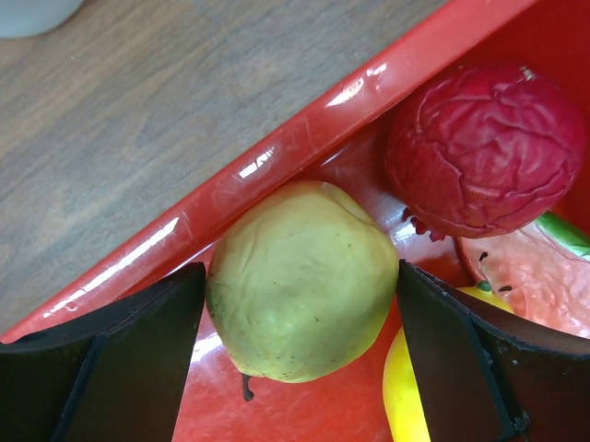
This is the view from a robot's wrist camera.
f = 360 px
To put the red fruit at (486, 147) dead centre, is aiming the camera a bit more to the left the correct fix?
A) no B) yes

A) no

Which way, right or left, would I slide the gripper in a photo edit to move it toward the watermelon slice at (536, 266)?
A) left B) right

B) right

Measuring the red fruit at (486, 147)'s sideways offset from the gripper along the camera's right-to-left axis, is it negative or positive?
A) negative B) positive

A) negative

With sorted(objs, key=lambda o: o.x), would the watermelon slice at (536, 266) appear before or after a detection at the image's centre column?
A) after B) before

A) after

